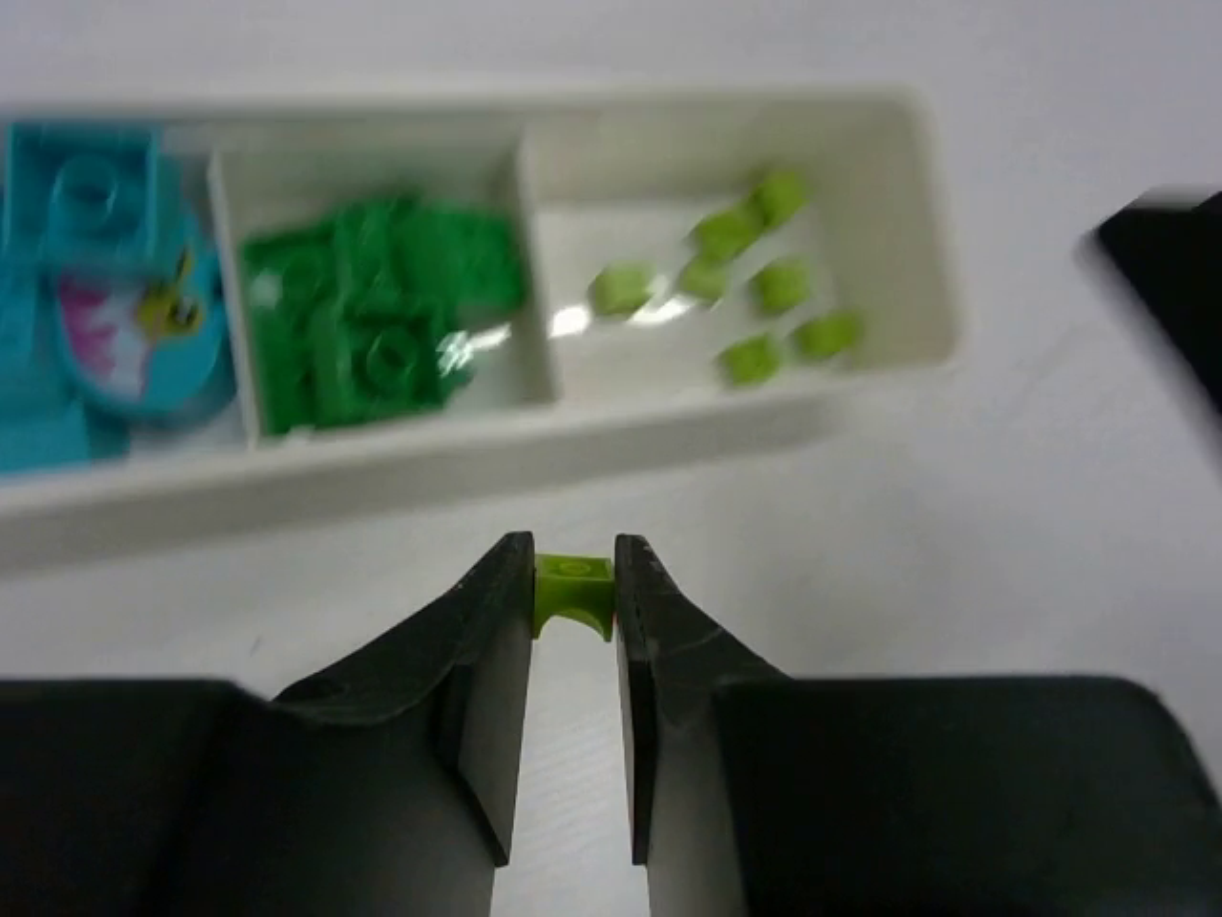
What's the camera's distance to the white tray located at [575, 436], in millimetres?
about 272mm
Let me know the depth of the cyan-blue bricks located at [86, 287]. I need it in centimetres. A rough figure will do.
about 20cm
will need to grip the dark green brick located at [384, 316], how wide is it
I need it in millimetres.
about 37mm
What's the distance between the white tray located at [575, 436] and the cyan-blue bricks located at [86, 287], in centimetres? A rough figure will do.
about 15cm
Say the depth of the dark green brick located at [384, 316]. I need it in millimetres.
about 230mm
